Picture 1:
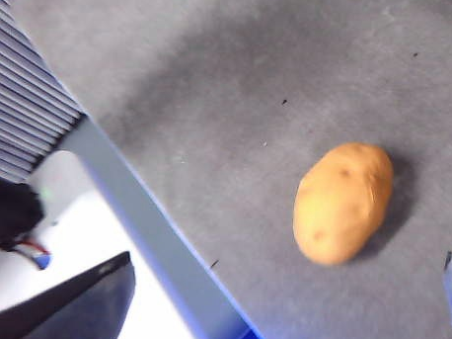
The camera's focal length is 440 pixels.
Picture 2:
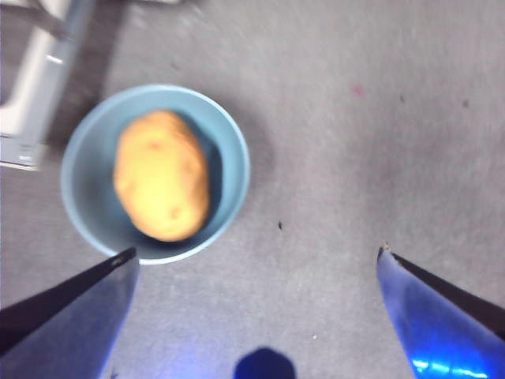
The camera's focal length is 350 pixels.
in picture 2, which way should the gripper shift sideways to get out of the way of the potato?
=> Right.
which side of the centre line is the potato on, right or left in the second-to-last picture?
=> Right.
